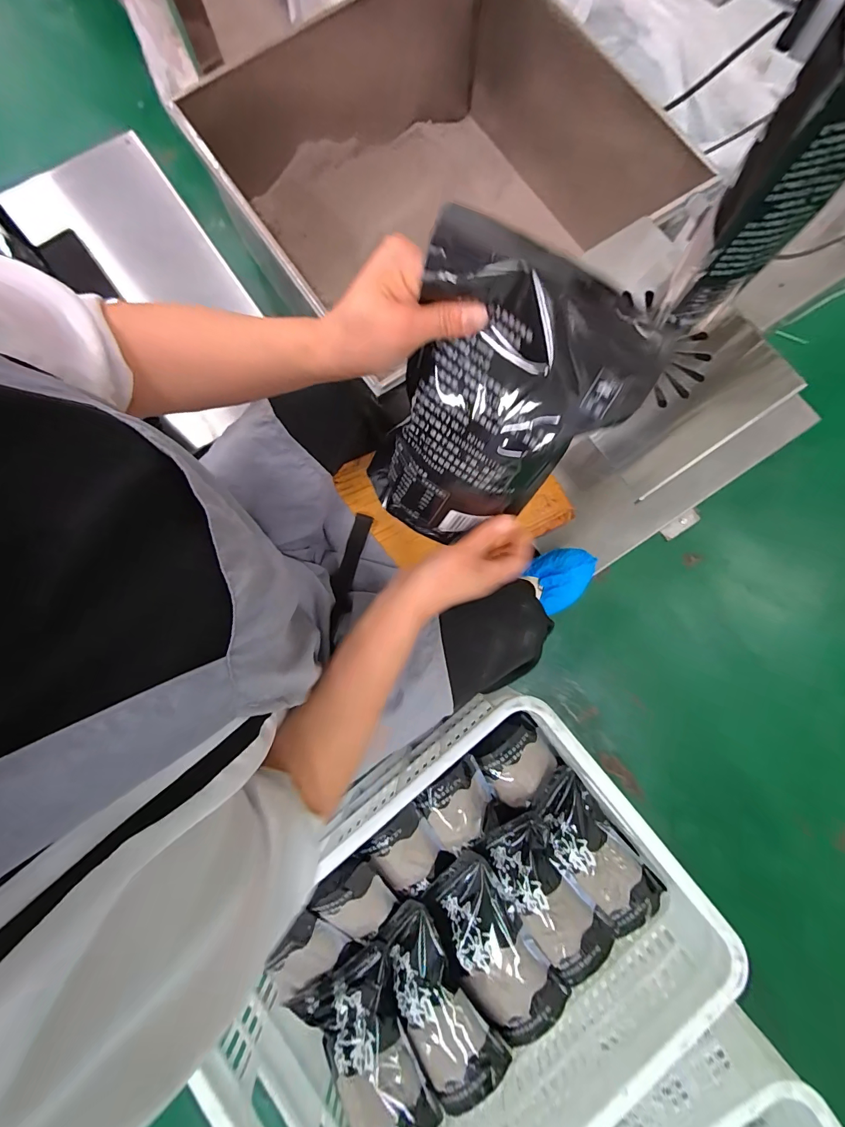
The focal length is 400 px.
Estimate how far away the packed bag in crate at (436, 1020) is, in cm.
59.0
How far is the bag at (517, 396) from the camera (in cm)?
30.2
